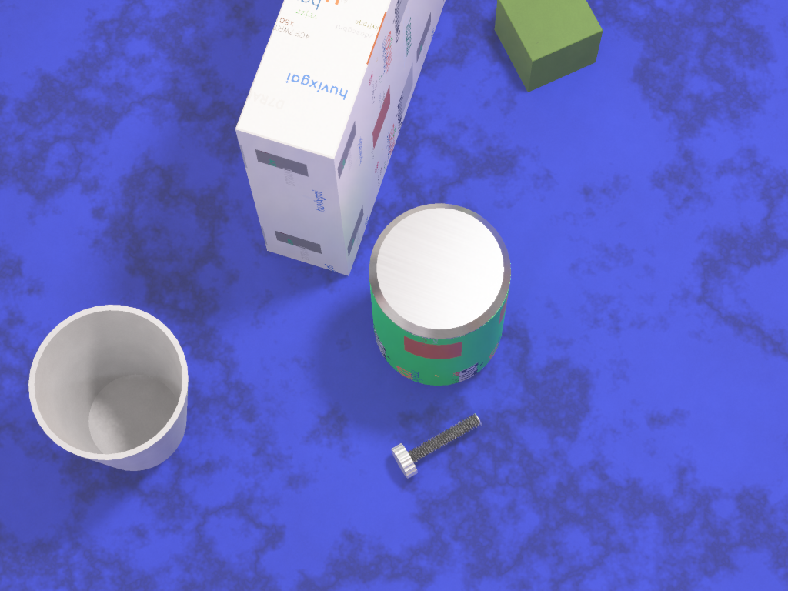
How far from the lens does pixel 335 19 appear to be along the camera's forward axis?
2.897ft

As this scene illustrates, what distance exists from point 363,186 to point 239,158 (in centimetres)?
10.9

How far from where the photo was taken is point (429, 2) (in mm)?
1025

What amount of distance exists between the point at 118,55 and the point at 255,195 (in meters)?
0.185

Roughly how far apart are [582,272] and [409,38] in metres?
0.172

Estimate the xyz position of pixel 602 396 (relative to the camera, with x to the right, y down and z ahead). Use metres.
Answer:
(0.119, 0.058, 1.023)

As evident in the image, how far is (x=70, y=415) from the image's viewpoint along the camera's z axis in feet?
3.236

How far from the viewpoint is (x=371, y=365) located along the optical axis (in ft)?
3.379

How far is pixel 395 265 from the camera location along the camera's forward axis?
931 mm

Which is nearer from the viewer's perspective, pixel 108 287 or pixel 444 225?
pixel 444 225

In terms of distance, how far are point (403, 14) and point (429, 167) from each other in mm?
142

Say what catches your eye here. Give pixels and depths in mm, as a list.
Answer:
- can [439,293]: 927 mm
- cup [111,387]: 1024 mm

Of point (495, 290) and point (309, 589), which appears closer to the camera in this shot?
point (495, 290)

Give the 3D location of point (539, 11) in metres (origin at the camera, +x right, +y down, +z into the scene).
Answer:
(0.085, -0.165, 1.042)

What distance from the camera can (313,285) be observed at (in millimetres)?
1044

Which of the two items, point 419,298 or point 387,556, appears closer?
point 419,298

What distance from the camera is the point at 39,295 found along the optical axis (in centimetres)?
104.5

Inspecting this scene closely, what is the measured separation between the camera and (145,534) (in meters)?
1.004
